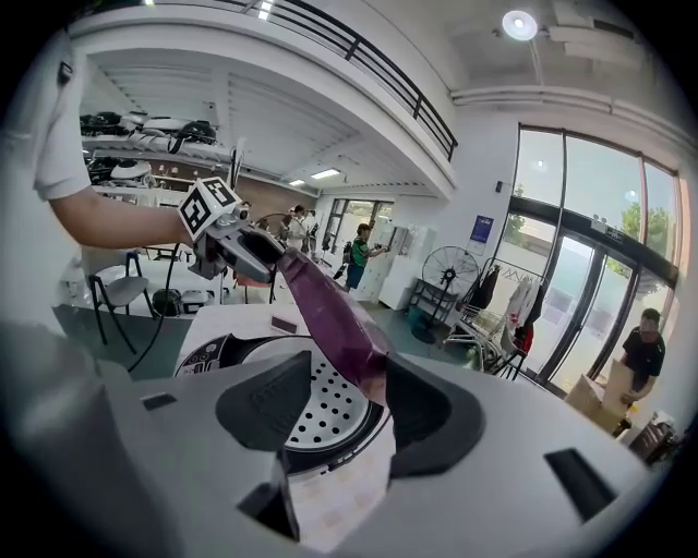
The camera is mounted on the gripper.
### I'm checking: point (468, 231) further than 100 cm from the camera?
Yes.

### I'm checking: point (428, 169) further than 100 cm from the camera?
Yes.

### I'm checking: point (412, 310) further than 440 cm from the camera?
No.

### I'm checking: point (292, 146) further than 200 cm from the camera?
Yes.

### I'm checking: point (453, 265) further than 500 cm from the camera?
No.

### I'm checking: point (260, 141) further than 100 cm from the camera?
Yes.

